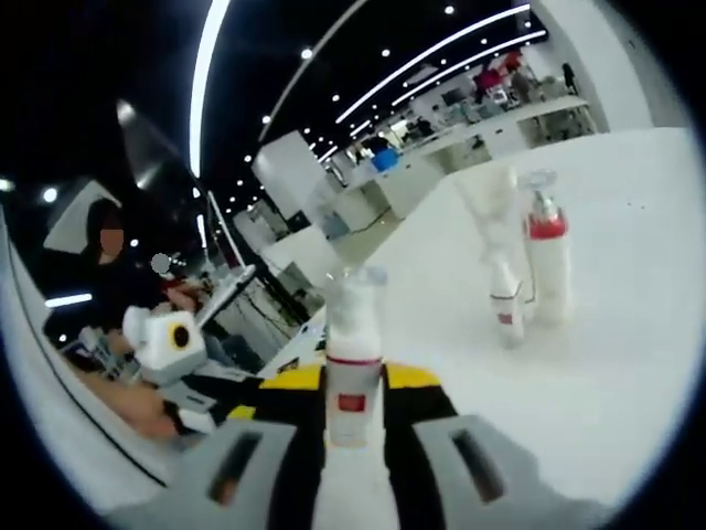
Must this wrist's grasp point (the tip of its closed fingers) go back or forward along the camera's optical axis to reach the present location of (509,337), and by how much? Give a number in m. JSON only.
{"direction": "forward", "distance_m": 0.068}

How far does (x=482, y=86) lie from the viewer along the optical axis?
9.594ft

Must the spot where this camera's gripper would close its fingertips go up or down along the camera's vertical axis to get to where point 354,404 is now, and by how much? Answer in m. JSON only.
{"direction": "down", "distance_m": 0.024}

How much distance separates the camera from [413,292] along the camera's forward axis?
0.41 m

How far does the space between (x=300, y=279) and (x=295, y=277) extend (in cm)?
6.1

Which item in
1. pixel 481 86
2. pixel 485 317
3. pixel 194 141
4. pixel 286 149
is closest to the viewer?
pixel 485 317

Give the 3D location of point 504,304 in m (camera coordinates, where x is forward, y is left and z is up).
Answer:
(0.177, -0.138, -0.038)

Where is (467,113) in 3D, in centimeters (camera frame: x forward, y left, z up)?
(399.6, -256.8, 339.6)

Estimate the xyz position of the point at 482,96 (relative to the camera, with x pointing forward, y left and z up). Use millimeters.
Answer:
(2792, -2242, 2898)

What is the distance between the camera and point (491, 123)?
6.106ft

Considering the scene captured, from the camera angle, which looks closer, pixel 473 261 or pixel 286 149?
pixel 473 261

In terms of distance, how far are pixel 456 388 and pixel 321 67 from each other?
4267mm

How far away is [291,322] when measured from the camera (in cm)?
193.8

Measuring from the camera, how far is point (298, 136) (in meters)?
4.40

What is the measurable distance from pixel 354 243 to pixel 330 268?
1442mm

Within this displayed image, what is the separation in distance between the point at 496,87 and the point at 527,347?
4.93m

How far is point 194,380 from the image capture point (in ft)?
0.56

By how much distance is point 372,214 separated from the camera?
3.91 meters

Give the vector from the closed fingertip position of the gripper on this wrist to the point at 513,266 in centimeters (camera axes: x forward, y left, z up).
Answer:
(4.3, -13.0, 5.1)

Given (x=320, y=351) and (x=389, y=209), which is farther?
(x=389, y=209)

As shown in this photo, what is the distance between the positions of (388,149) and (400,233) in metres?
2.57

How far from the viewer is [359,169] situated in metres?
3.30

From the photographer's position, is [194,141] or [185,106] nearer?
[185,106]

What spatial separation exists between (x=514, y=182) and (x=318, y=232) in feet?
6.81

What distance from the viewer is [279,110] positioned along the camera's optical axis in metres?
3.45

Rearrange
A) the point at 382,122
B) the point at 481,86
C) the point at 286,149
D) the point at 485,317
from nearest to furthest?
the point at 485,317, the point at 481,86, the point at 286,149, the point at 382,122

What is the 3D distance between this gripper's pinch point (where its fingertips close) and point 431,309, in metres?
0.24
